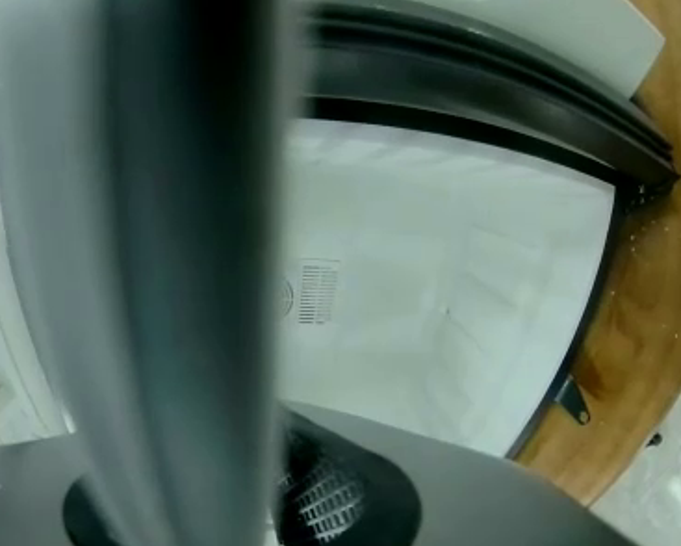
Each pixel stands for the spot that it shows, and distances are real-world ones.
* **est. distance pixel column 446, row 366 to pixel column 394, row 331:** 9 centimeters
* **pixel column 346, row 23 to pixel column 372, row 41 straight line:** 1 centimeter
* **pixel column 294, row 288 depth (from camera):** 37 centimeters
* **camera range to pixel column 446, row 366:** 38 centimeters
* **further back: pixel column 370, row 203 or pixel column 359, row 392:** Pixel column 359, row 392
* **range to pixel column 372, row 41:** 8 centimeters
